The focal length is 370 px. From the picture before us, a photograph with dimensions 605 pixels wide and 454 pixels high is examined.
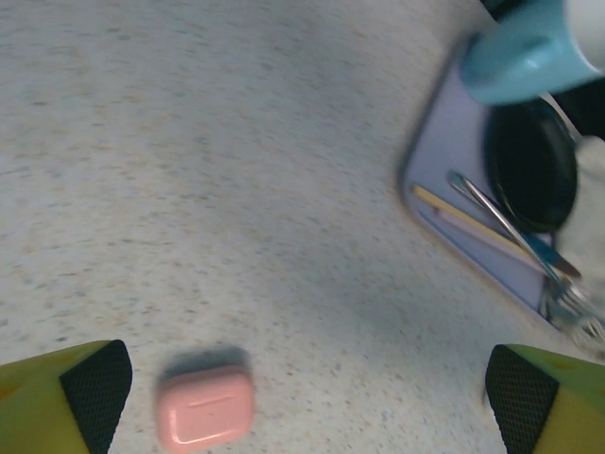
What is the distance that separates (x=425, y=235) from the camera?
335mm

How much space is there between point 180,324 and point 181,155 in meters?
0.109

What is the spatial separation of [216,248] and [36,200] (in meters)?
0.104

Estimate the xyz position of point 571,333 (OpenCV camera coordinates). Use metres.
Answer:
(0.275, 0.109, 0.372)

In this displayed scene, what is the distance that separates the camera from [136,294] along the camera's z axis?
0.223 meters

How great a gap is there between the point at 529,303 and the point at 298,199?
29.2cm

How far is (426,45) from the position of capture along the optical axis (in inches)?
13.86

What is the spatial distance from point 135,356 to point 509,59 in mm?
364

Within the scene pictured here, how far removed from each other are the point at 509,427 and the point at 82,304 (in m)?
0.214

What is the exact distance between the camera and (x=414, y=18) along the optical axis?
347 millimetres

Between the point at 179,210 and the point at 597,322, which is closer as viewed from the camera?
the point at 179,210

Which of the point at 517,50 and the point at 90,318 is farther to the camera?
the point at 517,50

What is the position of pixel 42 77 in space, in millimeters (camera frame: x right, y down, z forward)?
(-149, -85, 208)

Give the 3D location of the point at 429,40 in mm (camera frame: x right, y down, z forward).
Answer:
(124, -181, 355)

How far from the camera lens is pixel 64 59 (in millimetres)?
214

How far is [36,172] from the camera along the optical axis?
0.204m

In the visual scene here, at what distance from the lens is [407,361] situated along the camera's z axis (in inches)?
12.42

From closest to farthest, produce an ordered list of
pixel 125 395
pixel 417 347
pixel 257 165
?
pixel 125 395, pixel 257 165, pixel 417 347

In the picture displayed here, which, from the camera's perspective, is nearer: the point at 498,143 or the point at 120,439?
the point at 120,439

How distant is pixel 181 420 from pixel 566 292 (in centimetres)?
39.6

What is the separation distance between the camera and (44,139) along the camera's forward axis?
20.7 centimetres

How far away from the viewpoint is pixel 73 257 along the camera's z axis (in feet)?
0.686

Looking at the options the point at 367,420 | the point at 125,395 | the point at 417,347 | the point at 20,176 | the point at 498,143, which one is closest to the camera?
the point at 125,395
